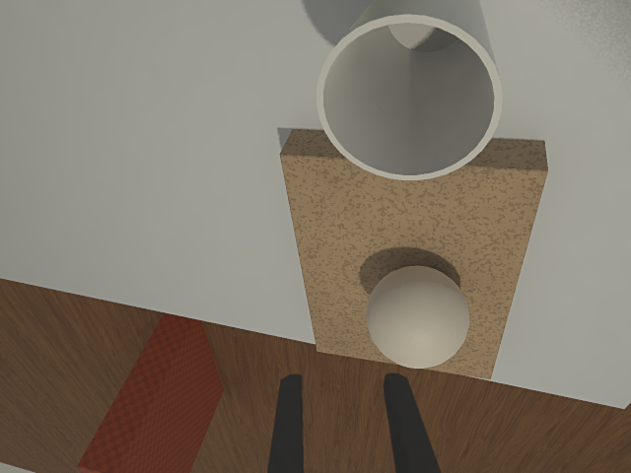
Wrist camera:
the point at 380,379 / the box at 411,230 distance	151.8 cm
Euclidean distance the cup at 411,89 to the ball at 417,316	14.6 cm
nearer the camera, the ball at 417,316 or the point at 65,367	The ball at 417,316
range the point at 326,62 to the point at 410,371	160.3 cm
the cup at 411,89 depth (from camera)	26.9 cm
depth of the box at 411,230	35.3 cm
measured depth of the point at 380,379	177.0 cm
